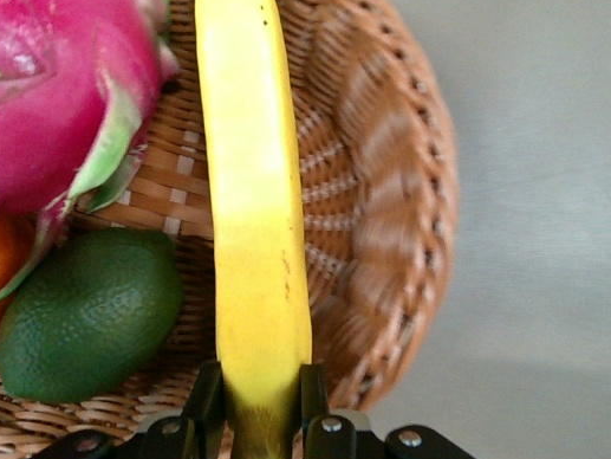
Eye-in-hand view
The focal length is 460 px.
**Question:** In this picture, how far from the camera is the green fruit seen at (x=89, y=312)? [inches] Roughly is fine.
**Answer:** It's roughly 7 in from the lens.

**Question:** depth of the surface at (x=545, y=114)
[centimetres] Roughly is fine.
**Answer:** Somewhere near 24 cm.

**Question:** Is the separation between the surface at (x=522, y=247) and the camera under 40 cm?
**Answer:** Yep.

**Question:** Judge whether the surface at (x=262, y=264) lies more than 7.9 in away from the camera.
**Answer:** Nope.

